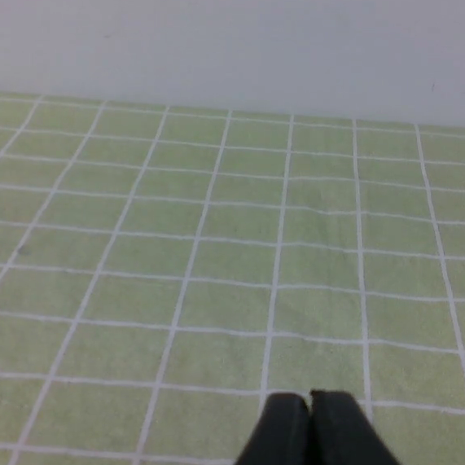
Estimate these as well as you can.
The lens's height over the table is 0.239 m.
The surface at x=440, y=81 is 0.035 m above the table.
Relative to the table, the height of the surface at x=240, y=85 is 0.019 m.
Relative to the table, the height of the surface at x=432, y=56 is 0.052 m.
